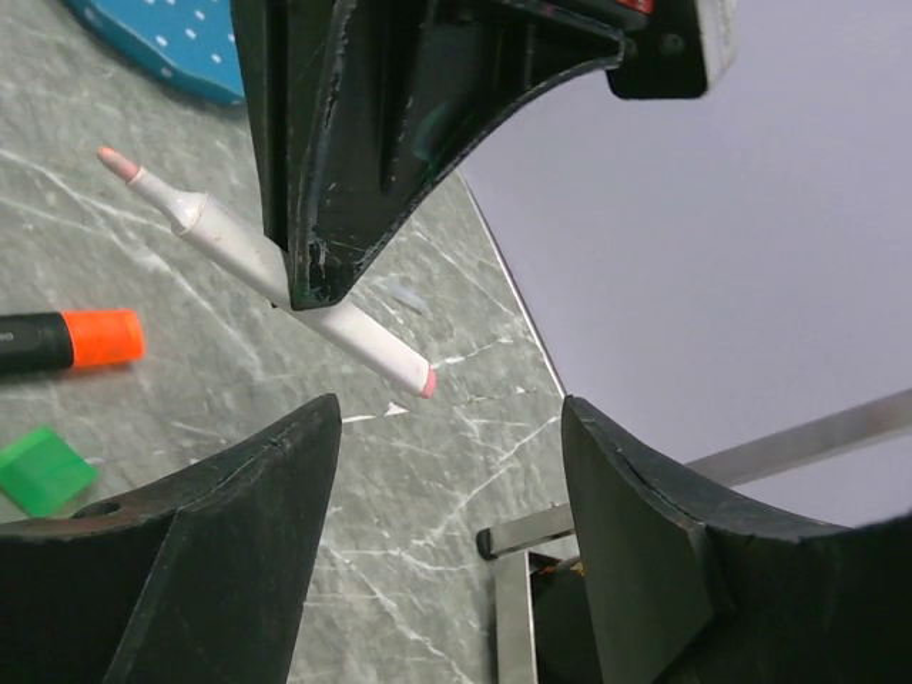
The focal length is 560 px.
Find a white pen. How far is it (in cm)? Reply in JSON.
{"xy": [204, 224], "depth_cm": 12.3}
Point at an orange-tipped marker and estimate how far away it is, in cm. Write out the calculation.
Location: (59, 341)
Edge pixels: (69, 312), (72, 366)
Size in pixels = √((72 − 69)² + (366 − 312)²) = 54 px
Actual size ≈ 2.5 cm
Depth = focal length × actual size ÷ size in pixels = 560 × 2.5 ÷ 54 = 25.9 cm
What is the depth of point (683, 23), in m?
0.186
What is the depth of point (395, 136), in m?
0.136
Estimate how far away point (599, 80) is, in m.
0.667
